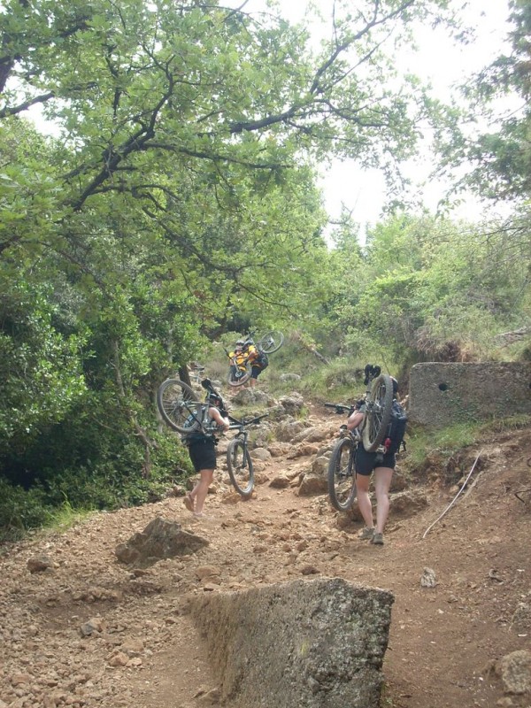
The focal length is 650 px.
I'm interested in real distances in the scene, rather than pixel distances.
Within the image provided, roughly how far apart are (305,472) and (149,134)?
228 inches

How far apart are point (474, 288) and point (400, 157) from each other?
365 cm

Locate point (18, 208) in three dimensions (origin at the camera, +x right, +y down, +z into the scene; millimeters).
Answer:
(-1844, -1085, 4824)

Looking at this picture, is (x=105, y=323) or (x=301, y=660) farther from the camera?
(x=105, y=323)

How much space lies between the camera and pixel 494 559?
5062mm

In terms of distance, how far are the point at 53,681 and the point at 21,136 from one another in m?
11.2

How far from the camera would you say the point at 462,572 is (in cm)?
502

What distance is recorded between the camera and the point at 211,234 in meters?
12.6

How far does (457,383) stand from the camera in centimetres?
834

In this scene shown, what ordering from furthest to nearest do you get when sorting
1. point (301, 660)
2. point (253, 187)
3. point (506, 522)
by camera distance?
1. point (253, 187)
2. point (506, 522)
3. point (301, 660)

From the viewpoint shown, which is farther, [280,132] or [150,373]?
[150,373]

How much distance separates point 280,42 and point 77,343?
17.1 feet

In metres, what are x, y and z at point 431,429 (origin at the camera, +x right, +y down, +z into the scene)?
(2.15, 0.98, 8.37)

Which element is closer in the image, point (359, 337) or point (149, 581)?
point (149, 581)

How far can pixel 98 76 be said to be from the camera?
239 inches

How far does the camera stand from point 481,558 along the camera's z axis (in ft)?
16.9

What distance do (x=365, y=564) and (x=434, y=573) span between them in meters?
0.84

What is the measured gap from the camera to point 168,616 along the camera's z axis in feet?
17.4

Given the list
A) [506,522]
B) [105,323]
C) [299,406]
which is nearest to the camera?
[506,522]

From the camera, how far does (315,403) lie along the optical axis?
57.2 feet

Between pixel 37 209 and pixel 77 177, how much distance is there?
177 cm

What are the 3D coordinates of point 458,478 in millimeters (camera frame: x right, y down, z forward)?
(2175, 1399, 7277)

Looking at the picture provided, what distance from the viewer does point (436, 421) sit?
8359 mm
